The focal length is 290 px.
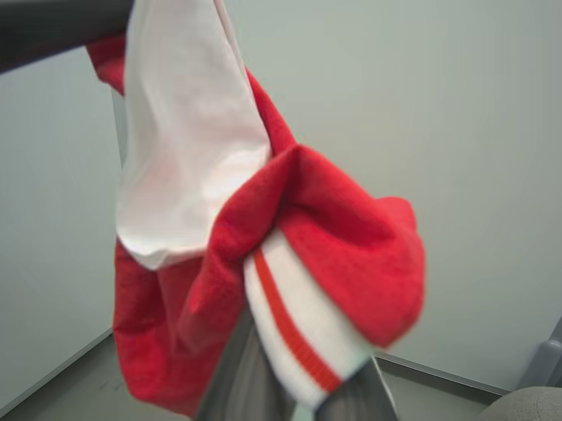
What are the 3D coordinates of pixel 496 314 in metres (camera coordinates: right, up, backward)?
(0.432, -0.208, -0.555)

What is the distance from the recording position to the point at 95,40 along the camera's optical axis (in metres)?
0.11

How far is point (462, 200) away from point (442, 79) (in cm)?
21.8

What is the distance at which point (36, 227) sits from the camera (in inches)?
19.55

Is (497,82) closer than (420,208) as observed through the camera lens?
Yes

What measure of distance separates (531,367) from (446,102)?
55.9 centimetres

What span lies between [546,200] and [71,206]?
86.3 centimetres

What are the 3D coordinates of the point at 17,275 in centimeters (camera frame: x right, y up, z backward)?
(-45.4, -11.3, -48.3)

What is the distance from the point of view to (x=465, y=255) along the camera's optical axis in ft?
1.79

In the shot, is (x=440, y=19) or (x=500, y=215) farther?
(x=500, y=215)

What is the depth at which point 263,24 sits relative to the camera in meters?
0.54

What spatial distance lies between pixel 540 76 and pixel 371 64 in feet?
0.86

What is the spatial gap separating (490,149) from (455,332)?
0.39 metres

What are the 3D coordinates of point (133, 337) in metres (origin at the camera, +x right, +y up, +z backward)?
(-0.069, -0.059, -0.133)

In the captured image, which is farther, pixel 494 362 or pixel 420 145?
pixel 494 362

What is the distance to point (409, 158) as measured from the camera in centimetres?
52.9

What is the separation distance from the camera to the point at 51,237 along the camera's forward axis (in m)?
0.53

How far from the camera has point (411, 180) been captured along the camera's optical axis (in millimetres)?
540

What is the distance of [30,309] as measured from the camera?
51.2 cm

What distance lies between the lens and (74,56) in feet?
1.62

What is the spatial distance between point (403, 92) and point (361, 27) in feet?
0.44

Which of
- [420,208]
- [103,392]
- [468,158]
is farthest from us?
[103,392]

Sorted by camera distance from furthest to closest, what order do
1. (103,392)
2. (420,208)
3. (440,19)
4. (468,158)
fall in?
(103,392) → (420,208) → (468,158) → (440,19)
